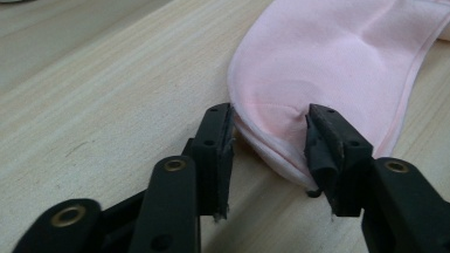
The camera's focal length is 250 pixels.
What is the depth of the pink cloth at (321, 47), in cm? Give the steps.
Actual size: about 8.2 cm
Edge pixels: (266, 9), (406, 105)
Size in pixels = sqrt((406 - 266)^2 + (105 - 9)^2) = 170 px
Depth = focal length * actual size / size in pixels = 250 * 8.2 / 170 = 12.1 cm
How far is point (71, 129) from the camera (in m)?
0.109
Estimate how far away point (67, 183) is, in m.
0.101
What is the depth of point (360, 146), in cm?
7.0
